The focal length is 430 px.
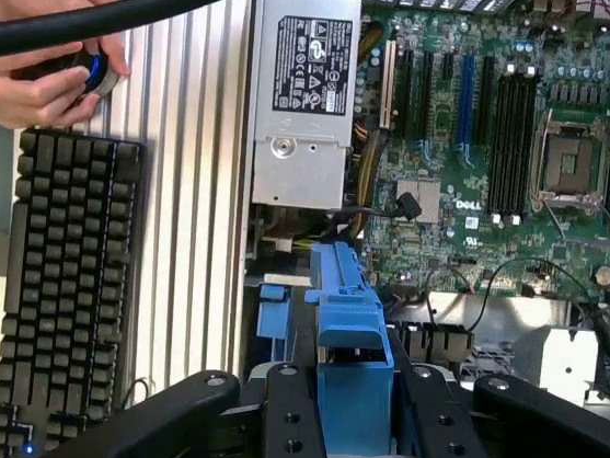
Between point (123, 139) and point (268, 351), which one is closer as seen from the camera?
point (268, 351)

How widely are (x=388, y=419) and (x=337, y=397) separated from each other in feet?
0.048

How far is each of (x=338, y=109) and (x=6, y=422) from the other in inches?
18.75

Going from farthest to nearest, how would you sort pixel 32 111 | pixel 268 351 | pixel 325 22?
pixel 32 111, pixel 268 351, pixel 325 22

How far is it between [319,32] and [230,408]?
0.259 m

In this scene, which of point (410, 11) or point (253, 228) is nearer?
point (253, 228)

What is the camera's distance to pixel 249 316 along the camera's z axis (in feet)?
1.074

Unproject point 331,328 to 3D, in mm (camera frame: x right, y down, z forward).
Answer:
(7, 26, 115)

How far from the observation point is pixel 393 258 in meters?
0.453

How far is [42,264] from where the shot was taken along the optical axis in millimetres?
449

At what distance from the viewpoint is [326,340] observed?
11.5 cm

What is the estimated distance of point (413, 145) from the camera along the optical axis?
43.9 cm

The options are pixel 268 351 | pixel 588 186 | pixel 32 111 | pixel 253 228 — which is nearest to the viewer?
pixel 253 228

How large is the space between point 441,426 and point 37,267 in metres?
0.475

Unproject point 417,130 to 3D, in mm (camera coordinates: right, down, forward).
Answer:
(115, -100, 436)

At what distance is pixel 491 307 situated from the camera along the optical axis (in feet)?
1.526

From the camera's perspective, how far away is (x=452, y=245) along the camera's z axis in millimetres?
451

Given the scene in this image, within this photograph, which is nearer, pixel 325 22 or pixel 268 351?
pixel 325 22

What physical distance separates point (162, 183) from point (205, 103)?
9.8 cm

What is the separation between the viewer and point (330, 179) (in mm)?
299

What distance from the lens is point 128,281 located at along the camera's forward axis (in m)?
0.460

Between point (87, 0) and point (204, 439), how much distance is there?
1.494 ft

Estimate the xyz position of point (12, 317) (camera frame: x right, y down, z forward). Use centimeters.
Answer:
(-30.4, 9.2, 45.0)
